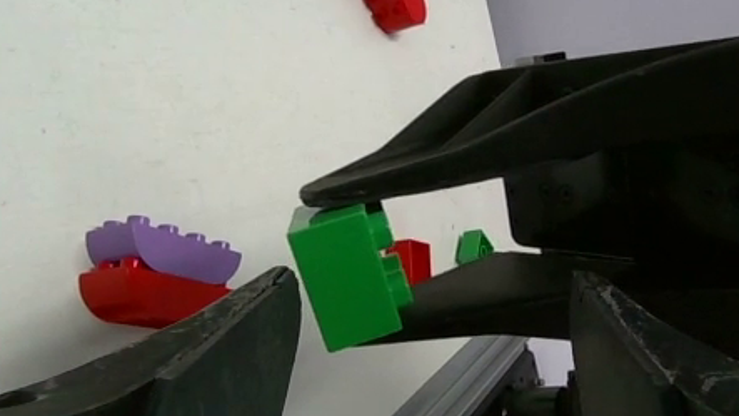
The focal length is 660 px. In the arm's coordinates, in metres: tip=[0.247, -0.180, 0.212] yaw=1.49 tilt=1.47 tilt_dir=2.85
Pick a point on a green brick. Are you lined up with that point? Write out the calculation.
Green brick: at (356, 286)
Going straight down, the gripper lands at: (352, 296)
Gap right in the picture ≈ 0.001 m
Gap up in the picture ≈ 0.003 m
Picture right, in the arm's axes = (cos(yaw), sin(yaw)) = (cos(1.49), sin(1.49)) = (0.081, 0.997)
Picture up, in the arm's axes = (-sin(yaw), cos(yaw)) = (-0.997, 0.081)
Move = gap right × picture right + gap up × picture up = 0.001 × (0.081, 0.997) + 0.003 × (-0.997, 0.081) = (-0.003, 0.001) m
Target = tip + move = (0.247, -0.180) + (-0.003, 0.001) = (0.244, -0.179) m
Distance to move = √((-0.003)² + 0.001²) = 0.003 m
Lined up (within 0.02 m)? 0.003 < 0.02, so yes
